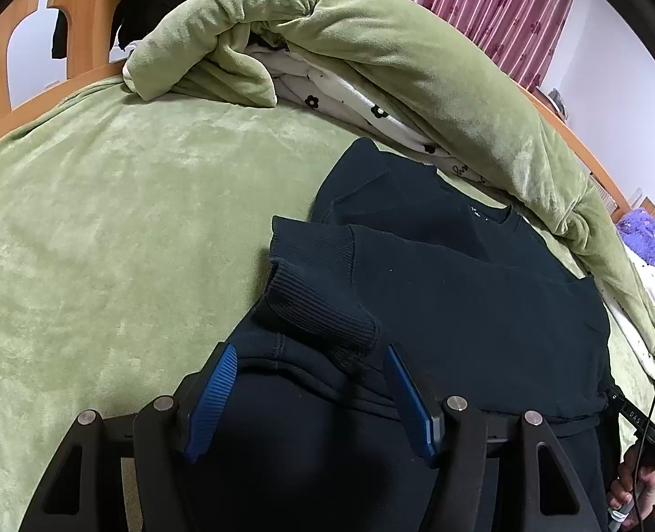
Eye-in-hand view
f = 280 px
Find the depth of the surface at (x=340, y=161). Tell me briefly. Roughly 27.2 centimeters.
Depth-wise, which is further back, the surface at (x=206, y=180) or the surface at (x=299, y=259)? Answer in a sentence. It would be the surface at (x=206, y=180).
What's the depth to the surface at (x=398, y=217)? Answer in a sentence. It's roughly 24.8 centimeters from the lens.
From the camera, how far is the surface at (x=438, y=393)? Tell me briefly. 7.9 centimeters or so.
the surface at (x=145, y=248) further from lens than the surface at (x=537, y=281) No.
what's the real distance the surface at (x=537, y=281) to the surface at (x=145, y=248)
Tell me briefly. Around 39.5 centimeters.
